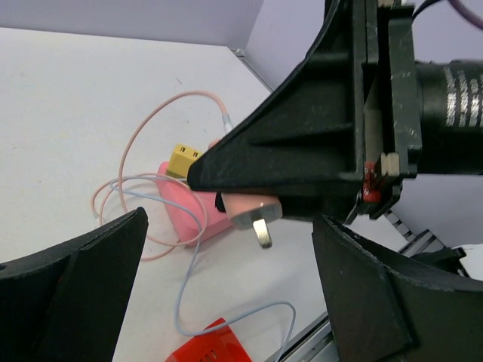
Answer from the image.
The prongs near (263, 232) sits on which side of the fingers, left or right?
right
